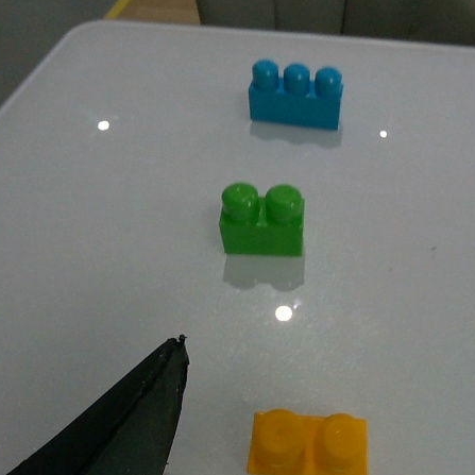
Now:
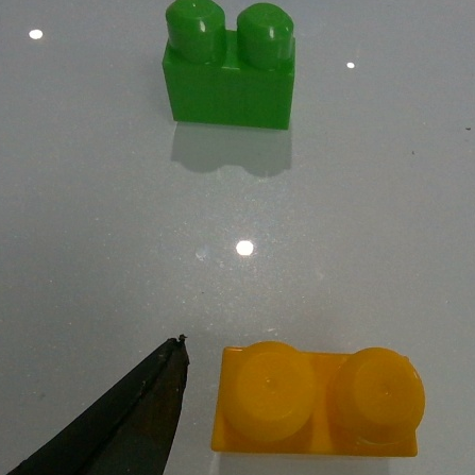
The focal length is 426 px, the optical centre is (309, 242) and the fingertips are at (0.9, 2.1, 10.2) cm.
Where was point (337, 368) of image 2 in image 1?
[318, 425]
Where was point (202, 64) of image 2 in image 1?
[244, 223]
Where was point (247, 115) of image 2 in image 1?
[273, 249]
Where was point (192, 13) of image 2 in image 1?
[237, 195]
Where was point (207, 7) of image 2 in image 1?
[246, 191]
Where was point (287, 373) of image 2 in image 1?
[287, 428]
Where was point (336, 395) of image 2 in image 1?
[317, 442]
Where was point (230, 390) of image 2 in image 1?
[257, 437]
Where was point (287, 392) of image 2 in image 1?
[287, 438]
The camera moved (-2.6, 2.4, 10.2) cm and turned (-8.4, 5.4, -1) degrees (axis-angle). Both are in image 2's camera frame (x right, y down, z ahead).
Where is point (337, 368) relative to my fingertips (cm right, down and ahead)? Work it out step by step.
Same point in image 1: (318, 425)
Lens distortion: small
With the camera's turn undone = (318, 425) rotated by (8.4, -5.4, 1) degrees = (276, 355)
Disparity in x = 276 - 337 = -61 px
Pixels from centre = 276 - 309 = -33 px
Depth = (focal length * move right - pixels from centre * move ahead) / disparity = (426 * (-2.6) - (-33) * 10.2) / (-61) = (-1107.6 - (-336.6)) / (-61) = -771 / (-61) = 12.6 cm
Right of the camera = (x - centre x) * depth / focal length = (337 - 309) * 12.6 / 426 = 0.8 cm
Down from the camera = (y - centre y) * depth / focal length = (368 - 242) * 12.6 / 426 = 3.7 cm
Offset = (right, down, depth) - fingertips = (0.8, 3.7, 12.6) - (0.9, 2.1, 10.2) = (-0.1, 1.6, 2.4) cm
Would the fingertips close on that exact spot? no
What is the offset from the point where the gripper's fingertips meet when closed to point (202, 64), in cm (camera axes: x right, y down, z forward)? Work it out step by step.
Same point in image 1: (244, 223)
Lens distortion: small
With the camera's turn undone = (244, 223) rotated by (8.4, -5.4, 1) degrees = (201, 157)
Disparity in y = 157 - 64 = 93 px
Pixels from centre = 157 - 242 = -85 px
Depth = (focal length * move down - pixels from centre * move ahead) / disparity = (426 * 2.4 - (-85) * 10.2) / 93 = (1022.4 - (-867)) / 93 = 1889.4 / 93 = 20.3 cm
Right of the camera = (x - centre x) * depth / focal length = (202 - 309) * 20.3 / 426 = -5.1 cm
Down from the camera = (y - centre y) * depth / focal length = (64 - 242) * 20.3 / 426 = -8.5 cm
Offset = (right, down, depth) - fingertips = (-5.1, -8.5, 20.3) - (0.9, 2.1, 10.2) = (-6.0, -10.6, 10.1) cm
Would the fingertips close on that exact spot? no
